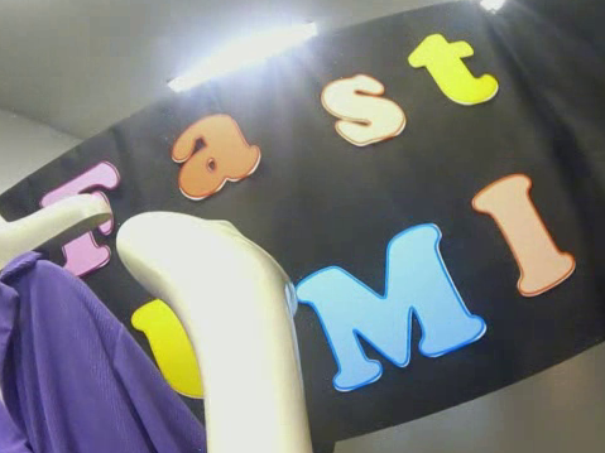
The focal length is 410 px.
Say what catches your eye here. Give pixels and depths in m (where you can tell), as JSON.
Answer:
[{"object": "pale hanger", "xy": [13, 250]}, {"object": "garment steamer", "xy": [251, 420], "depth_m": 0.103}, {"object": "purple shirt", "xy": [62, 408], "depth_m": 0.324}]

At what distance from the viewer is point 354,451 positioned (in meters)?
0.495

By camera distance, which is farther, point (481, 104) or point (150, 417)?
point (481, 104)

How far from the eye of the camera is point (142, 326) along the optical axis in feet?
3.093

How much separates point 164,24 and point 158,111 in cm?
162.9

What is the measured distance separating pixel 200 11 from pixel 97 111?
1.228m

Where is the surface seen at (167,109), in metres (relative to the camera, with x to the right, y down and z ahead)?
(-0.377, -0.401, 1.113)

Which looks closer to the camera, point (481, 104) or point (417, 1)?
point (481, 104)

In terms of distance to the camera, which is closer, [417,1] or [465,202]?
[465,202]

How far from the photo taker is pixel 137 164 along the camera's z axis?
3.526 feet

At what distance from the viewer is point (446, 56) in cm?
96.6

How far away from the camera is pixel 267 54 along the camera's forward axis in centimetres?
110.9

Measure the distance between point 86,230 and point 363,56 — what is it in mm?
899

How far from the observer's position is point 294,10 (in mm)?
2507

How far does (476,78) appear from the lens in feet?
3.058

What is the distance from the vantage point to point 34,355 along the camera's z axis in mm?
347

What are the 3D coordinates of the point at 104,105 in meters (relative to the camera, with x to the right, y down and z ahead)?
(-1.465, -1.117, 2.794)

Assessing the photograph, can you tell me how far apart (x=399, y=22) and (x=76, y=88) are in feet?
7.722
